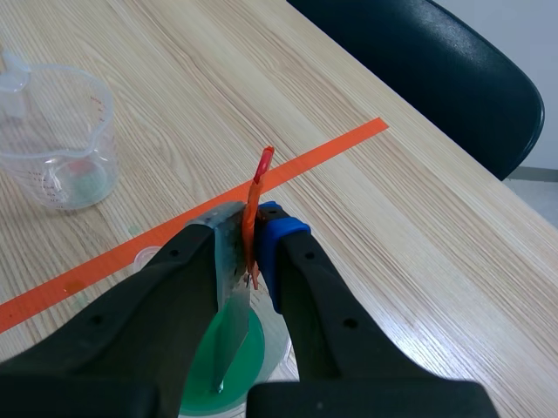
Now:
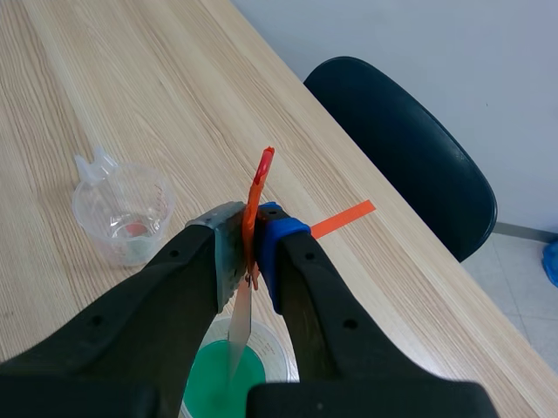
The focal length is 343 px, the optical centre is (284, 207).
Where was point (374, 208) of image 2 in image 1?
[387, 126]
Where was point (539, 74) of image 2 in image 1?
out of view
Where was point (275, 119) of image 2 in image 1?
[254, 38]
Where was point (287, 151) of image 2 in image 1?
[272, 70]
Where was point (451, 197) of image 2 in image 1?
[481, 103]
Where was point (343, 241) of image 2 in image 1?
[352, 165]
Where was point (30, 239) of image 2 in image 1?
out of view
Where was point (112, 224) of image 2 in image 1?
[48, 161]
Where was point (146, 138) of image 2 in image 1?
[94, 65]
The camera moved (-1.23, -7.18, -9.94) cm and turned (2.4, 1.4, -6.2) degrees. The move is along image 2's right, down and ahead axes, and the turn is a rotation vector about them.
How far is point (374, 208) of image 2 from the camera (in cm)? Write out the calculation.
Same point in image 1: (387, 126)
Lens distortion: small
With the camera's turn undone = (387, 126) rotated by (-2.4, -1.4, 6.2) degrees = (384, 152)
Disparity in y = 152 - 208 = -56 px
Pixels from centre = 152 - 207 = -55 px
Depth = (focal length × move down - pixels from centre × move ahead) / disparity = (343 × (-7.18) - (-55) × (-9.94)) / (-56) = (-2462.74 - 546.7) / (-56) = -3009.44 / (-56) = 53.7 cm
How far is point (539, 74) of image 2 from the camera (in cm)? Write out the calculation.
Same point in image 1: out of view, so can't triangulate
Depth by eye ≈ 94.0 cm
